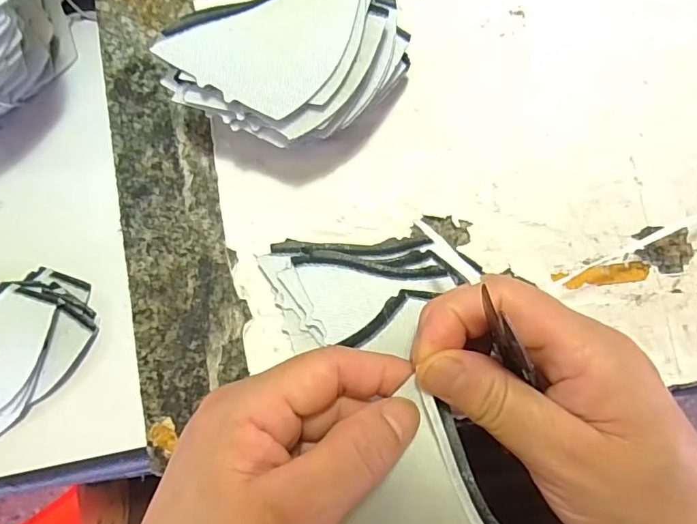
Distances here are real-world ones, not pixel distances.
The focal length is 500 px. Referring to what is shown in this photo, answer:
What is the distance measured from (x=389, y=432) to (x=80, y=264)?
21.7 centimetres

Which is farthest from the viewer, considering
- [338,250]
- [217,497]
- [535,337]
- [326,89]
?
[338,250]

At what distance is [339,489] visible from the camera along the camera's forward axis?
0.534 feet

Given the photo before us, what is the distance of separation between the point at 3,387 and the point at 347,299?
19.3 centimetres

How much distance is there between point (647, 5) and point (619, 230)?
126 mm

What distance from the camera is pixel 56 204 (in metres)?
0.297

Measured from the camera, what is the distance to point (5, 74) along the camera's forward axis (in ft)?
0.820

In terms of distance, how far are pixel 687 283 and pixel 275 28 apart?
0.792 feet

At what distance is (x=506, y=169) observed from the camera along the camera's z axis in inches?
10.39

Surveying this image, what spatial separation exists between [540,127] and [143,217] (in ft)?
0.719

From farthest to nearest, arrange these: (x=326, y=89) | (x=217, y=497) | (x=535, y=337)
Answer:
(x=326, y=89) → (x=535, y=337) → (x=217, y=497)

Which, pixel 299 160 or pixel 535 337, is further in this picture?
pixel 299 160

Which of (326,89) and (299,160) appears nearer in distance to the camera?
(326,89)

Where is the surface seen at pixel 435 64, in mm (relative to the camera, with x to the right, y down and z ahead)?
(47, -108, 267)

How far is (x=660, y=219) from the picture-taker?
0.261 meters

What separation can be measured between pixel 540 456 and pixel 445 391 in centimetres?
3.8

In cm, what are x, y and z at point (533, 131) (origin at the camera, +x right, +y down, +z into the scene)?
(10.0, -7.0, 26.6)

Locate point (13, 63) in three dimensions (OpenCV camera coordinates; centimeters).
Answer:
(-17.3, -10.2, 24.9)

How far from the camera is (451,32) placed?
0.883ft

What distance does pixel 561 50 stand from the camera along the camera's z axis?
27.0cm

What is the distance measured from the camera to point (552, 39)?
270 millimetres

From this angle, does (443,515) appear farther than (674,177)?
No

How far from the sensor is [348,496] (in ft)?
0.539
